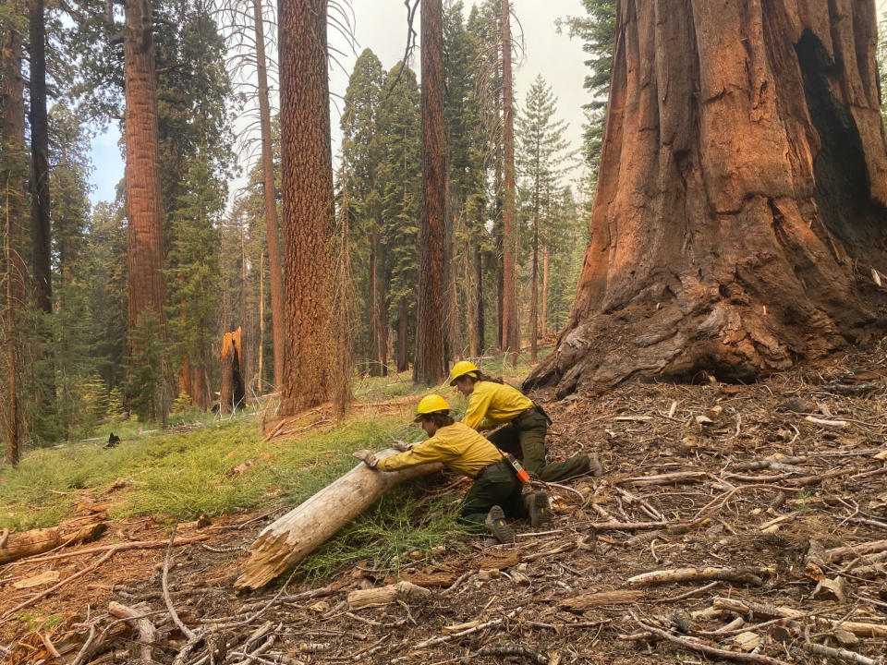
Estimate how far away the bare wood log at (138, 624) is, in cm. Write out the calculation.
Opposite edges: (114, 601), (153, 664)
Physical span ≈ 44.6 cm
Apparent span = √((153 − 114)² + (664 − 601)²) = 74 px
Focal length ≈ 510 px
Depth = focal length × physical span / apparent span = 510 × 44.6 / 74 = 307.4 cm
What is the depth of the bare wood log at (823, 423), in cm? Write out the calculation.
Opposite edges: (804, 419), (848, 426)
Physical span ≈ 36.6 cm
Apparent span = √((848 − 804)² + (426 − 419)²) = 45 px
Depth = focal length × physical span / apparent span = 510 × 36.6 / 45 = 414.8 cm
